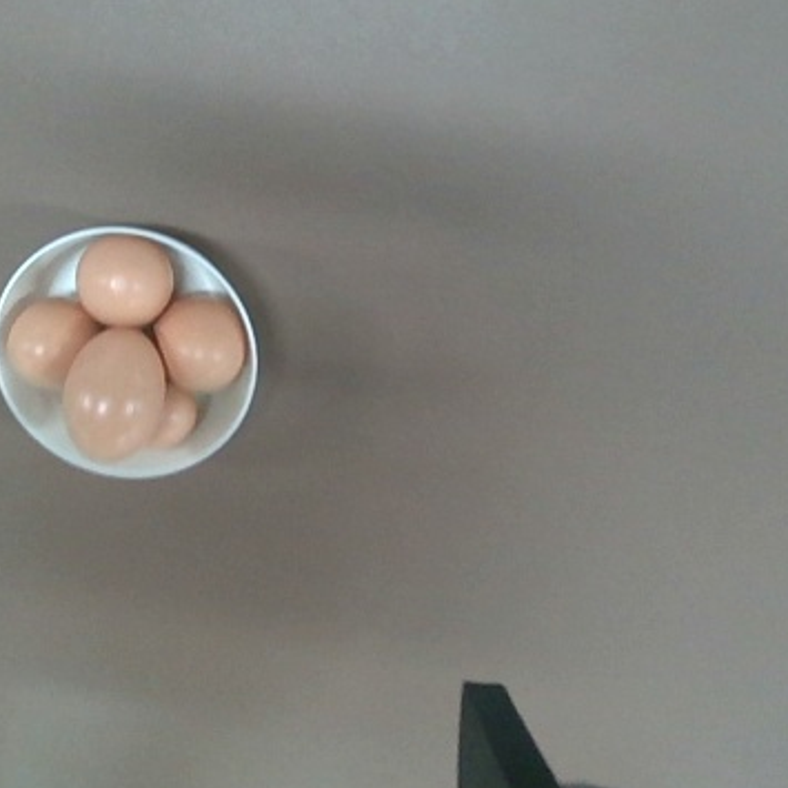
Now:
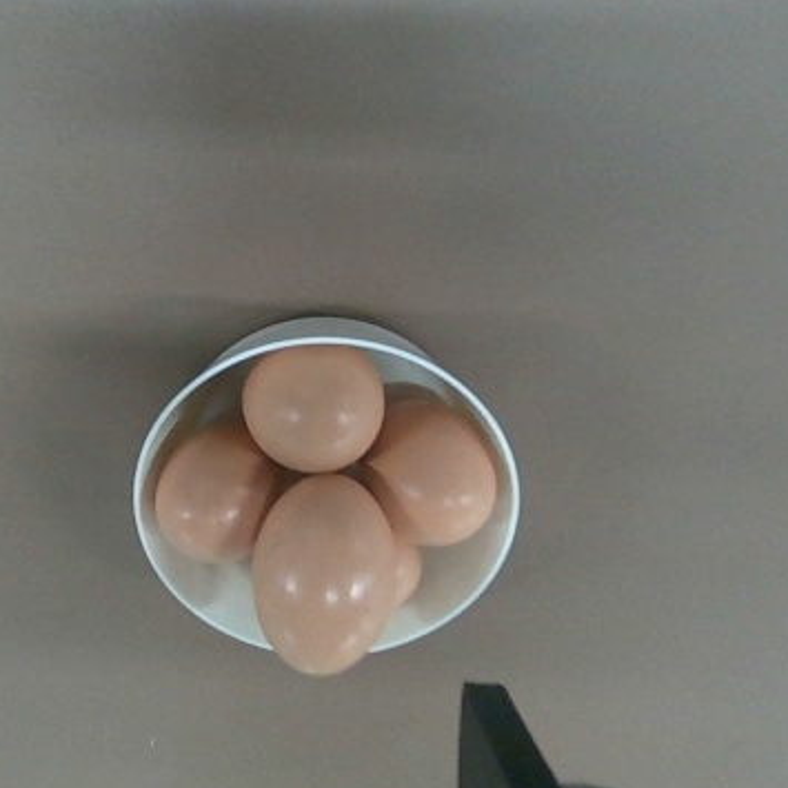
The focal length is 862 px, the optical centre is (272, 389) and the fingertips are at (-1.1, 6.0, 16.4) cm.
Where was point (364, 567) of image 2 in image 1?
[139, 393]
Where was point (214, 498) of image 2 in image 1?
[45, 337]
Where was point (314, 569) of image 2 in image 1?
[102, 389]
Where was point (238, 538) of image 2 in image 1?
[59, 368]
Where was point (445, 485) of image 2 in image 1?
[204, 344]
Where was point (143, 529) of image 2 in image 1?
out of view
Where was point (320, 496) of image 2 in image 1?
[115, 341]
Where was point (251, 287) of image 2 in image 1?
[102, 206]
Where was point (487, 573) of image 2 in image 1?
[234, 421]
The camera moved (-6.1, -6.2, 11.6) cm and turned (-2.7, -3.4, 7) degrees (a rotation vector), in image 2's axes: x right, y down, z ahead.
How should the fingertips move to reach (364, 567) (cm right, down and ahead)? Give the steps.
Same point in image 1: (139, 393)
Lens distortion: small
Without the rotation = (139, 393) rotated by (2.7, 3.4, -7) degrees = (190, 366)
Shift in y = 366 - 567 = -201 px
Pixels from centre = 366 - 389 = -23 px
Depth = (focal length × move down - pixels from centre × move ahead) / shift = (862 × (-6.2) - (-23) × 11.6) / (-201) = (-5344.4 - (-266.8)) / (-201) = -5077.6 / (-201) = 25.3 cm
Right of the camera = (x - centre x) × depth / focal length = (364 - 272) × 25.3 / 862 = 2.7 cm
Down from the camera = (y - centre y) × depth / focal length = (567 - 389) × 25.3 / 862 = 5.2 cm
From the fingertips = (right, down, depth) - fingertips = (2.7, 5.2, 25.3) - (-1.1, 6.0, 16.4) = (3.8, -0.8, 8.9) cm
Between the fingers? no
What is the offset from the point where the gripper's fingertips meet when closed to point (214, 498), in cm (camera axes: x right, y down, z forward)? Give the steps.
Same point in image 1: (45, 337)
Lens distortion: small
Without the rotation = (45, 337) rotated by (2.7, 3.4, -7) degrees = (91, 322)
Shift in y = 322 - 498 = -176 px
Pixels from centre = 322 - 389 = -67 px
Depth = (focal length × move down - pixels from centre × move ahead) / shift = (862 × (-6.2) - (-67) × 11.6) / (-176) = (-5344.4 - (-777.2)) / (-176) = -4567.2 / (-176) = 25.9 cm
Right of the camera = (x - centre x) × depth / focal length = (214 - 272) × 25.9 / 862 = -1.7 cm
Down from the camera = (y - centre y) × depth / focal length = (498 - 389) × 25.9 / 862 = 3.3 cm
From the fingertips = (right, down, depth) - fingertips = (-1.7, 3.3, 25.9) - (-1.1, 6.0, 16.4) = (-0.6, -2.7, 9.5) cm
Between the fingers? no
